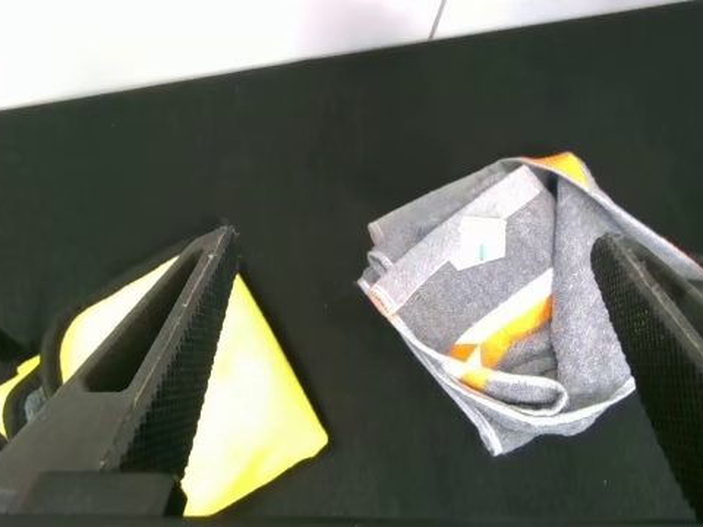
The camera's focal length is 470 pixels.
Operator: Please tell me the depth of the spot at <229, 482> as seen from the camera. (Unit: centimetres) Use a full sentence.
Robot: The depth of the spot at <229, 482> is 26.0 centimetres.
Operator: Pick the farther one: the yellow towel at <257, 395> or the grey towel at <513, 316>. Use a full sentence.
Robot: Comparing the grey towel at <513, 316> and the yellow towel at <257, 395>, the more distant object is the grey towel.
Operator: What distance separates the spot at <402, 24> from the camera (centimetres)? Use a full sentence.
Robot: The spot at <402, 24> is at a depth of 40.9 centimetres.
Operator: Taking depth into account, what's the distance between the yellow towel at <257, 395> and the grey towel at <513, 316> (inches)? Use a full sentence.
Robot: The distance from the yellow towel at <257, 395> to the grey towel at <513, 316> is 7.0 inches.
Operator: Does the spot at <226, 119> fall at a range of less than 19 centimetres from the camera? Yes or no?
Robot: No.
